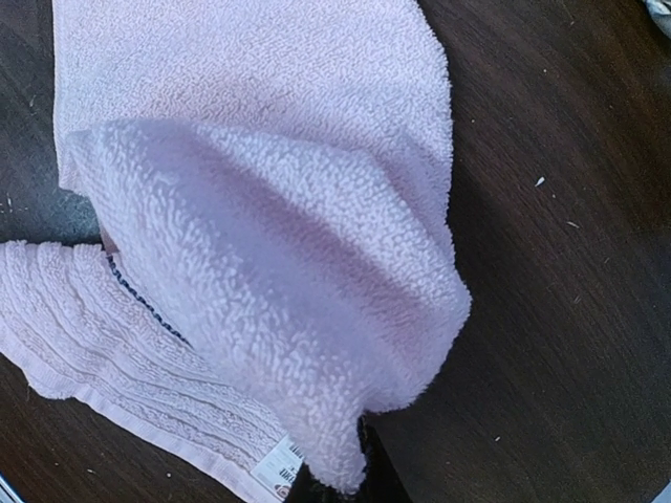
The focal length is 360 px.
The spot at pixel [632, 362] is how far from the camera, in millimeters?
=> Close to 129 millimeters.
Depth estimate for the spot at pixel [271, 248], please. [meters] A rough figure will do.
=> Maybe 0.08 meters.
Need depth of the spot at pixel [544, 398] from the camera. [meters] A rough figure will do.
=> It's about 0.13 meters away.
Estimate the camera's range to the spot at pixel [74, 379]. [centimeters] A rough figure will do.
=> 12 centimeters.
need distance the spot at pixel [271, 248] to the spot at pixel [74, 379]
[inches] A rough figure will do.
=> 5 inches
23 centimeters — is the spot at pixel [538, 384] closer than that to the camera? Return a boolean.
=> True
